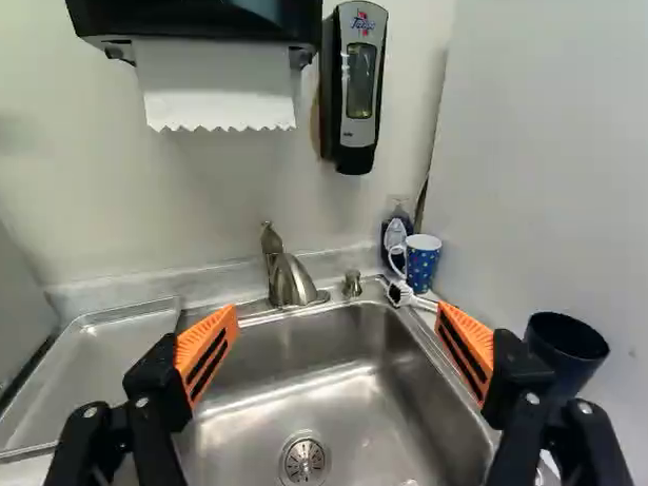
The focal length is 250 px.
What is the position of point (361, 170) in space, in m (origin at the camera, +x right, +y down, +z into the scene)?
(0.086, -0.163, 0.565)

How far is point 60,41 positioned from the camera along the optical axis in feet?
1.387

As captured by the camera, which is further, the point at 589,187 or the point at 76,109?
the point at 76,109

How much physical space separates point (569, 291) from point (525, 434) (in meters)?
0.398

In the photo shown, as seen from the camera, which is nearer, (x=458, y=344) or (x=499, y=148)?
(x=458, y=344)

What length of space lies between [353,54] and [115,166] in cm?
51.3

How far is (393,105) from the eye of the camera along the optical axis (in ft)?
2.008

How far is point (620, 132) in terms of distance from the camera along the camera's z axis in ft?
0.920

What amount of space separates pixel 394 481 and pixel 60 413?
0.620 m

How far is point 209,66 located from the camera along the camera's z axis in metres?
0.352

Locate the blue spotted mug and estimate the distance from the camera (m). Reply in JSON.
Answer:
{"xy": [421, 264], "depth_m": 0.615}

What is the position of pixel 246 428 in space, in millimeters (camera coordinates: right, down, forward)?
(-179, 428, 572)

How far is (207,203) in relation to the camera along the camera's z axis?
60.1 centimetres

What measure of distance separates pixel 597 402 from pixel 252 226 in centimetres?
71.5

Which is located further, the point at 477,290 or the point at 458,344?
the point at 477,290

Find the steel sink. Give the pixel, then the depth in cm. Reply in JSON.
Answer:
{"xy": [335, 388], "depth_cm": 64.1}

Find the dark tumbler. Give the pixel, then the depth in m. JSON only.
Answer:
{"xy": [568, 336], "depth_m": 0.338}

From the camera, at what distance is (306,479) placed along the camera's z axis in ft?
1.609

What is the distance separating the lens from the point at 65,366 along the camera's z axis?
496 mm

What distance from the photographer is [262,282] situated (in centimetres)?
69.5

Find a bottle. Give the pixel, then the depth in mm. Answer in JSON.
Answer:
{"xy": [397, 227], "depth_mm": 669}

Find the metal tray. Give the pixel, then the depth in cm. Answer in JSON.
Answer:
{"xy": [94, 356], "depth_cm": 53.8}
